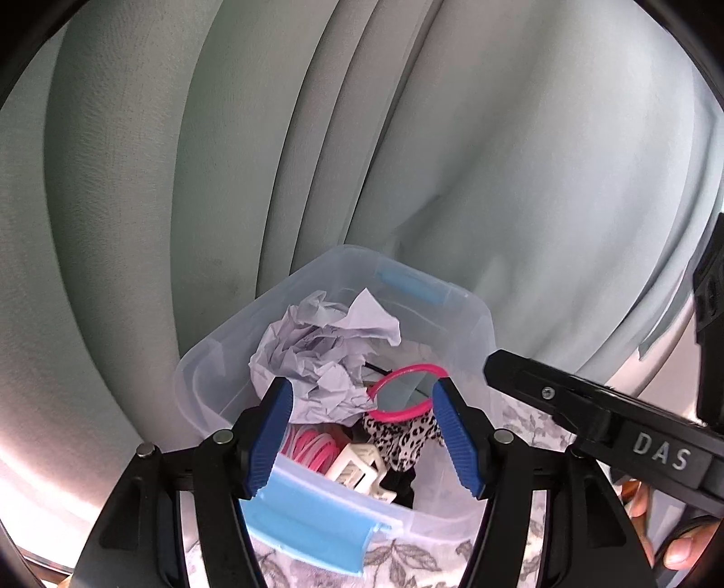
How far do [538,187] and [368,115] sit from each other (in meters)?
0.200

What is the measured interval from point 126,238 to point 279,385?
0.143 meters

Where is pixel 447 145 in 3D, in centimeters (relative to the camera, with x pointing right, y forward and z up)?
(9.7, 26.0, 18.2)

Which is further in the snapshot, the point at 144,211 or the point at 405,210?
the point at 405,210

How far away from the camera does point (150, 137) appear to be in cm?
10.3

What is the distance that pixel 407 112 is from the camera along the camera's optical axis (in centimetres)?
24.5

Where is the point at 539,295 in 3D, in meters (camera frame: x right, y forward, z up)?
(0.225, 0.299, 0.019)

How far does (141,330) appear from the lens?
170mm

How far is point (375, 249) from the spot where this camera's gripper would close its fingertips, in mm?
250

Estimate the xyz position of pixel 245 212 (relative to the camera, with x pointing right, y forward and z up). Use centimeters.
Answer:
(-10.0, 22.0, 8.6)

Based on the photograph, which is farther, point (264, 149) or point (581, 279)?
point (581, 279)

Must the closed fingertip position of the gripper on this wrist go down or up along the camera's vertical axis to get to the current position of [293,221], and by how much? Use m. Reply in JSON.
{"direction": "up", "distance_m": 0.123}

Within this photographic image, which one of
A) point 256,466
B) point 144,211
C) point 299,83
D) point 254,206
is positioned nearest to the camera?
point 256,466

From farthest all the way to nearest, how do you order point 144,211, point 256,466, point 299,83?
point 299,83, point 144,211, point 256,466

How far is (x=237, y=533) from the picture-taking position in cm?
4.1

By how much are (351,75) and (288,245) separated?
18.5 cm

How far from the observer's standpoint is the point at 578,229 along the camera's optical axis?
0.238m

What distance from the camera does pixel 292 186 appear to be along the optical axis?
0.239 metres

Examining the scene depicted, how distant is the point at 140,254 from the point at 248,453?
0.527 feet

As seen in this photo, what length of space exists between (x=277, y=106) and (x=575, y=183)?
12.14 inches

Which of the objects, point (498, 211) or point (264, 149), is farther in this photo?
point (498, 211)

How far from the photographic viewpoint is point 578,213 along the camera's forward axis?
0.751 feet

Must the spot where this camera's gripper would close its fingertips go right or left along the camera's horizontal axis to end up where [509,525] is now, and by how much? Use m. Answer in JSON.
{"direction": "right", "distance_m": 0.032}

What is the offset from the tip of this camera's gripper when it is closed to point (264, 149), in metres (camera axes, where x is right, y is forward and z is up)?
(-0.079, 0.063, 0.167)

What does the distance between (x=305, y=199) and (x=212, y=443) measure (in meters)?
0.237

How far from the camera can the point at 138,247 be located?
0.140 m

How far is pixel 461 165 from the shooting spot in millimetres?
269
